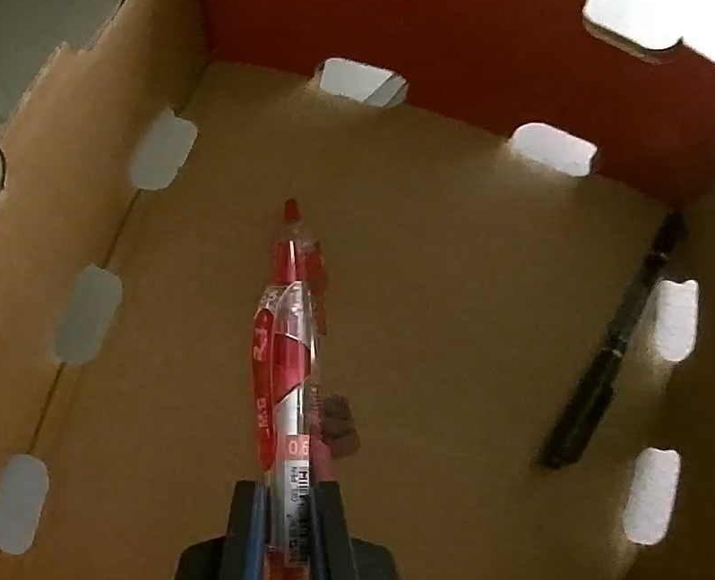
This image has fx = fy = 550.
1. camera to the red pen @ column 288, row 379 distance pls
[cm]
~12.1 centimetres.
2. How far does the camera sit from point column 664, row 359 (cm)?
~20.5 centimetres.
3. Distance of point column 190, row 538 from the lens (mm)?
~161 millimetres.
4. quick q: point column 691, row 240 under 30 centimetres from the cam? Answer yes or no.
Yes.
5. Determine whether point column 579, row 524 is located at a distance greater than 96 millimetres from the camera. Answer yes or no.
Yes.
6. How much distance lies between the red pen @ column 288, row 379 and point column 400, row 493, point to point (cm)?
~7.7 centimetres.
